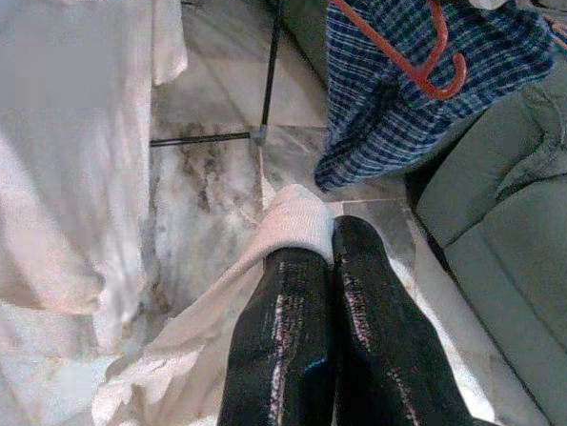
Locate a white cloth and estimate the distance from the camera (cm). Answer 'unknown' if you can't see it. (x=295, y=219), 9.0 centimeters
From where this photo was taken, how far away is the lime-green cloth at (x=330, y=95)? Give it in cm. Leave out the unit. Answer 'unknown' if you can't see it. unknown
